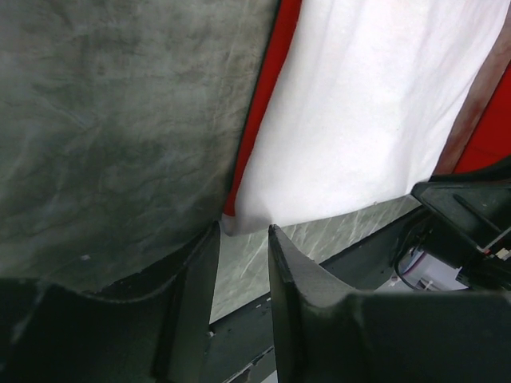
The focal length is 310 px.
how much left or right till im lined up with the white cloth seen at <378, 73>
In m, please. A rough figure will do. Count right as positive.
0.07
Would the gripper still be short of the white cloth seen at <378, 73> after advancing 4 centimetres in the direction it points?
Yes
